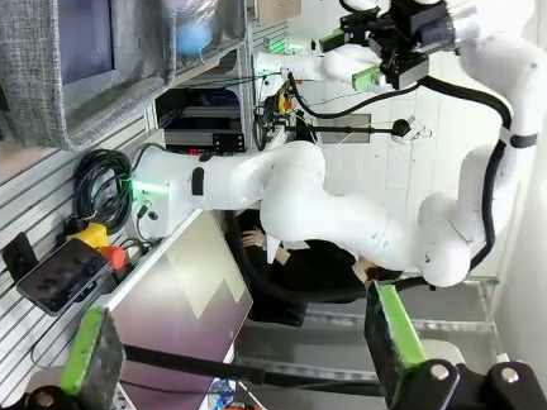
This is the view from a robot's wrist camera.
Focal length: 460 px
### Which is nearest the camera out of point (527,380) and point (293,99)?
Between point (527,380) and point (293,99), the one that comes first in depth is point (527,380).

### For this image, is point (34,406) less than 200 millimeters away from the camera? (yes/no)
yes

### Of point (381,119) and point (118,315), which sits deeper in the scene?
Of point (381,119) and point (118,315), the one sitting further away is point (381,119).

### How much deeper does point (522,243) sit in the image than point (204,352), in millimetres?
How much farther point (522,243) is than point (204,352) from the camera: 2320 millimeters.

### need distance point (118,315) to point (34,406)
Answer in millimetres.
The direct distance between point (118,315) and point (34,406) works out to 781 millimeters.

